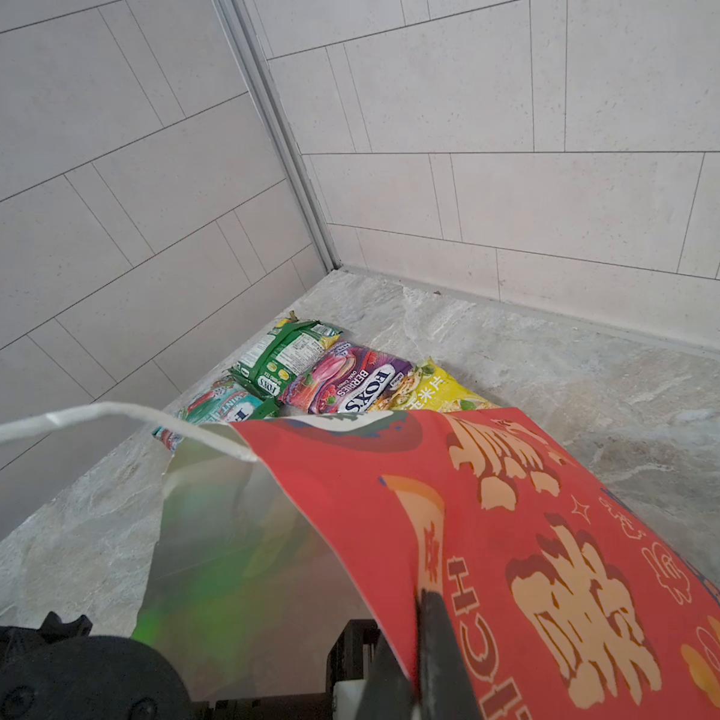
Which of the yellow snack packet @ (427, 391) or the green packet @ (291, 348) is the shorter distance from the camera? yellow snack packet
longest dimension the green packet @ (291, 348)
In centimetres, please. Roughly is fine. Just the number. 14
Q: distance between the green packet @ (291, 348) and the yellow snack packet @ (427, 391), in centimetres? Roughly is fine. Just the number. 26
